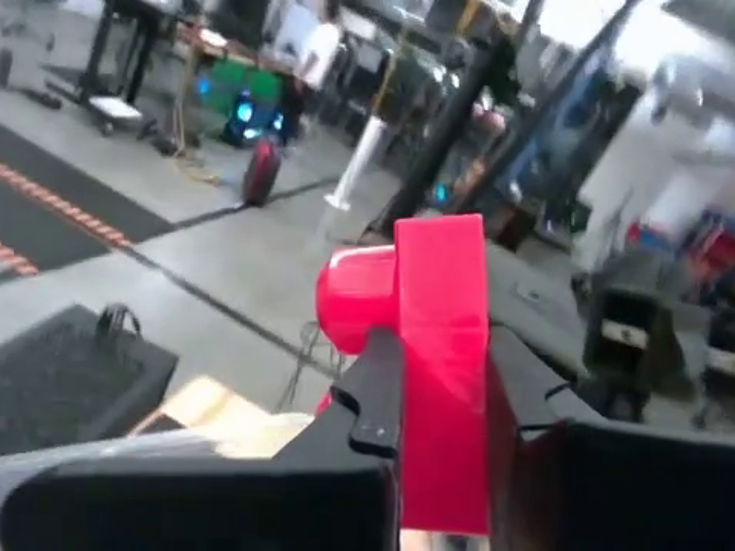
Which is the far one, pixel (397, 143) or pixel (656, 358)?
Answer:
Pixel (397, 143).
Quick one: depth of pixel (35, 61)?
Answer:
3.65 metres.
Does the gap between the lens and pixel (423, 26) exceed 9 metres? Answer yes or no.
Answer:
No.
Determine the additional camera distance of pixel (182, 204) over pixel (83, 276).
Answer:
1.01 metres.
Could you estimate how far pixel (529, 207) is from the camera?
Answer:
3.18 metres.
How much distance lies between pixel (656, 358) and pixel (35, 61), point to point?
Answer:
4.58 metres.
